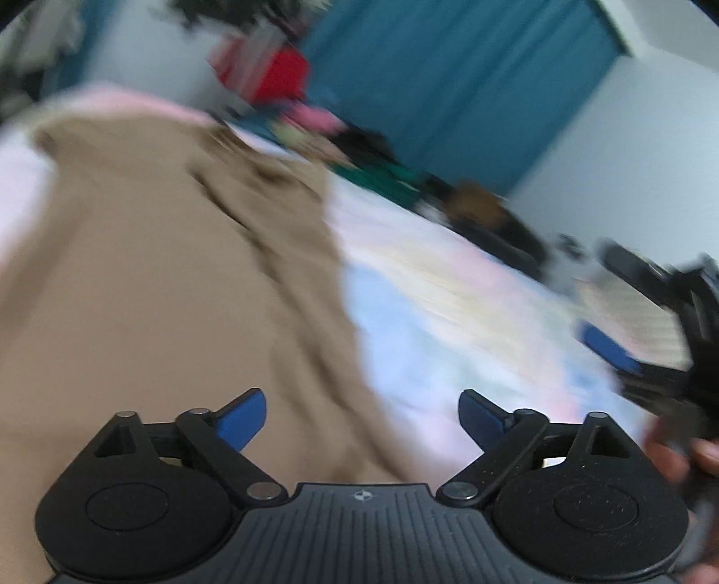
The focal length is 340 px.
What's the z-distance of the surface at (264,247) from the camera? 0.356 m
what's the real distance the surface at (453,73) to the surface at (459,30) 0.259 m
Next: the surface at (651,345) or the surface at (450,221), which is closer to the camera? The surface at (651,345)
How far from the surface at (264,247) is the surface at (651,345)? 1.555 m
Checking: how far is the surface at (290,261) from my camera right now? 0.360 m
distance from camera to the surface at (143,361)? 0.187 m
